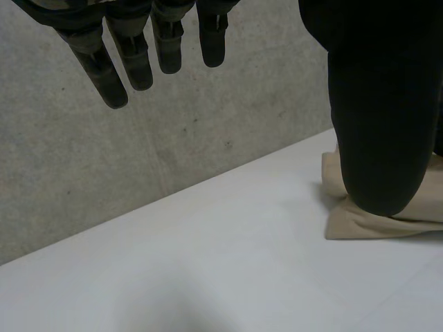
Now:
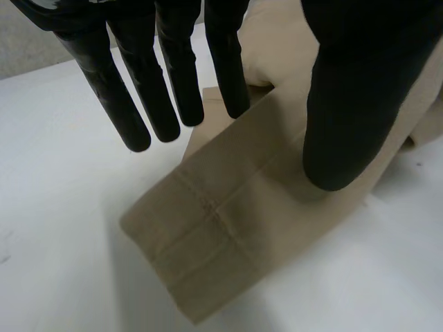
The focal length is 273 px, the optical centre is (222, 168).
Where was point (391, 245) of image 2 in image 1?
out of view
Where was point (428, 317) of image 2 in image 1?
out of view
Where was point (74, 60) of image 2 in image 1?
[93, 231]
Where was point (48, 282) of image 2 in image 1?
out of view
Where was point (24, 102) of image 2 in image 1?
[39, 299]
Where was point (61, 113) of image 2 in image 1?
[79, 321]
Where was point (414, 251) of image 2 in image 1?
out of view
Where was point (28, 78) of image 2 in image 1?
[45, 256]
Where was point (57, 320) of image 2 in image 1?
out of view
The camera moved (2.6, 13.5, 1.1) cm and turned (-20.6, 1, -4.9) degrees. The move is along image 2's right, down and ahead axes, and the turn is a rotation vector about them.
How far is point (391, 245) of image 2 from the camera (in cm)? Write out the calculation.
In image 1: out of view, so can't triangulate
Depth by eye ~ 24.3 cm
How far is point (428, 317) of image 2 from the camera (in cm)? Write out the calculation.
In image 1: out of view, so can't triangulate
Depth by eye ~ 20.3 cm
